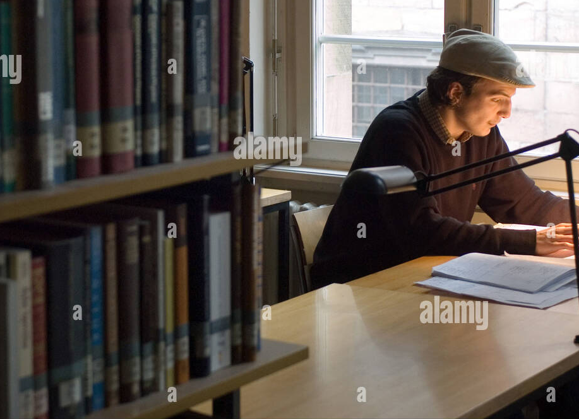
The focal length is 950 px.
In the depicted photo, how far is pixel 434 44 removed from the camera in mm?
3524

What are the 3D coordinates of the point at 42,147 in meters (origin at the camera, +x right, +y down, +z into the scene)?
(-0.30, -0.08, 1.16)

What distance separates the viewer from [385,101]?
3.69 meters

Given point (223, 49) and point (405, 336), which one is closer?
point (223, 49)

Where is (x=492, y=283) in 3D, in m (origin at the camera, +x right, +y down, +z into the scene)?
(0.48, 0.18, 2.29)

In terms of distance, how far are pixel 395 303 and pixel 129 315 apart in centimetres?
103

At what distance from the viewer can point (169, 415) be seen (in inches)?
52.4

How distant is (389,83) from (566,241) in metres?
1.29

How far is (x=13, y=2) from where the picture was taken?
44.6 inches

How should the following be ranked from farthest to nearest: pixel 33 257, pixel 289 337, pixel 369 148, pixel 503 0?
pixel 503 0
pixel 369 148
pixel 289 337
pixel 33 257

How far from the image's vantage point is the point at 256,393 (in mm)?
1686

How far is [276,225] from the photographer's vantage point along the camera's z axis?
3.64 m

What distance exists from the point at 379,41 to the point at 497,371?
208cm

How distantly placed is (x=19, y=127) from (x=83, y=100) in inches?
3.9

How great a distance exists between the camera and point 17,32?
3.75 ft

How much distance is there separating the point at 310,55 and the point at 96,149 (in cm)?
260

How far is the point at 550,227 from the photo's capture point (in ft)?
8.60

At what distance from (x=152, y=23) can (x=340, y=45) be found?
2.50 meters

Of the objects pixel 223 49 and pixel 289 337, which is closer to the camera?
pixel 223 49

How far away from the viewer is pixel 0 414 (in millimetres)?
1160

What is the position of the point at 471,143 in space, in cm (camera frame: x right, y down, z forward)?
(58, -21, 305)

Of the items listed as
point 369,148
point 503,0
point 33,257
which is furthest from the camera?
point 503,0

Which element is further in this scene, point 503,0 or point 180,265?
point 503,0
